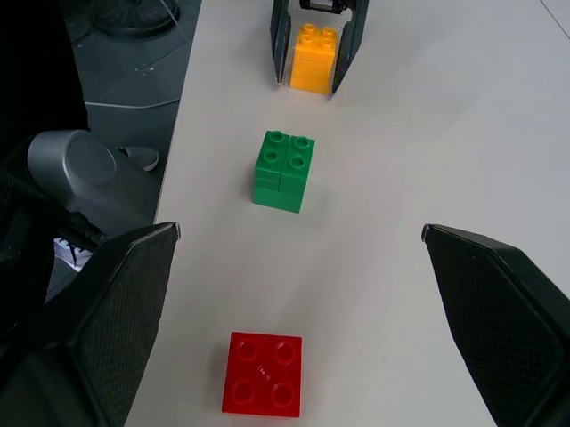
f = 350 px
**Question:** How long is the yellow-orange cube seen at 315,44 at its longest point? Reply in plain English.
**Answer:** Estimated 4.6 cm.

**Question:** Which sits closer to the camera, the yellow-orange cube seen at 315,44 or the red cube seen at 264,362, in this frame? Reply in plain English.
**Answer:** Looks like the red cube.

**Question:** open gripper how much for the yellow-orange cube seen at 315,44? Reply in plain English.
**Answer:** 3.1 cm or so.

